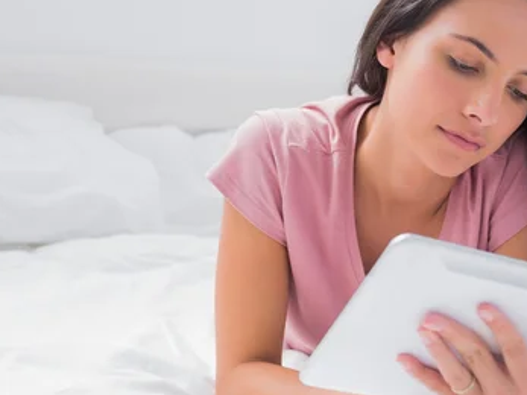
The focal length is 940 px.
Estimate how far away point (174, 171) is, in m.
2.576
